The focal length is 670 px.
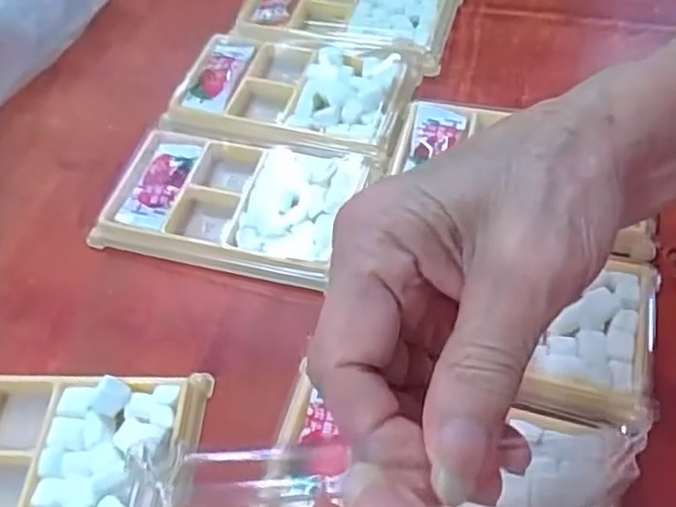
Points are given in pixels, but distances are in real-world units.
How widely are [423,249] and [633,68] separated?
102mm

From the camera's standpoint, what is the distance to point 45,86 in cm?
42.0

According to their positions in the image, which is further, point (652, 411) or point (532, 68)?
point (532, 68)

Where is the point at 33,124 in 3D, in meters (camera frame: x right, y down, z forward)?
(-0.182, -0.077, 0.407)

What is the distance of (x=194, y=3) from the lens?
46.0cm

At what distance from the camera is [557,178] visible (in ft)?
0.554

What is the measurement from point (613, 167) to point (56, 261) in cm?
27.9

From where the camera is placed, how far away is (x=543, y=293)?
0.160 m

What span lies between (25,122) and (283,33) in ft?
0.541

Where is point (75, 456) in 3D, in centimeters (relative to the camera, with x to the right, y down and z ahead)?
(-10.8, 8.3, 27.8)

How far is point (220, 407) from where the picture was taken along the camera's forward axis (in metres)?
0.297

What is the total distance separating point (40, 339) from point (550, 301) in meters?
0.254

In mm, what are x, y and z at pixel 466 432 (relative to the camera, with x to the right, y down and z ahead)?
(31, 43, 159)

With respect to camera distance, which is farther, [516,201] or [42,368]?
[42,368]

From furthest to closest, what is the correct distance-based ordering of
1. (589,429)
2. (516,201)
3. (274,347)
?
(274,347)
(589,429)
(516,201)

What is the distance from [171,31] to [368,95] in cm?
14.9

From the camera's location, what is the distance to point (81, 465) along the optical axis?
10.80 inches

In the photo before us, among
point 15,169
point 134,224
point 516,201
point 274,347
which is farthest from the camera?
point 15,169

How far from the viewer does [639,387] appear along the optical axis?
10.79 inches

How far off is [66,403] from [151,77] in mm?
211

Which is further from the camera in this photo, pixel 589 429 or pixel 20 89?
pixel 20 89

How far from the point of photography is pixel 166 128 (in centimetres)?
39.1

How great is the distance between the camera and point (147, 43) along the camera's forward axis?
0.429 metres
